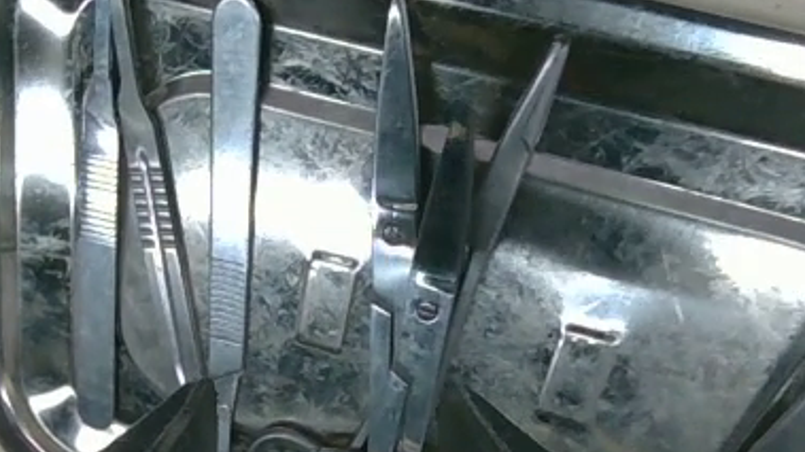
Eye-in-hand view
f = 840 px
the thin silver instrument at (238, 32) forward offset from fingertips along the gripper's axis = 74 mm.
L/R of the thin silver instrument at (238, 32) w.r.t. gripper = Left.
